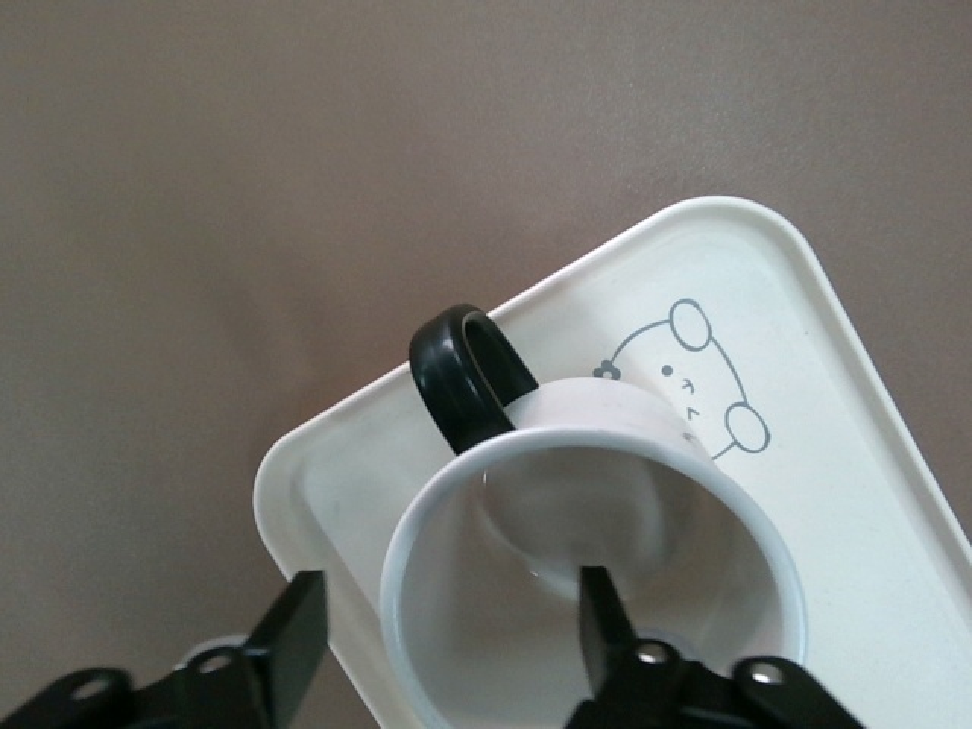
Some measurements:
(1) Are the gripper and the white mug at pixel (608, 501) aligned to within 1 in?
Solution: No.
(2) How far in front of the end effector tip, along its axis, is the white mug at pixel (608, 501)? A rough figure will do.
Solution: 0.05 m.
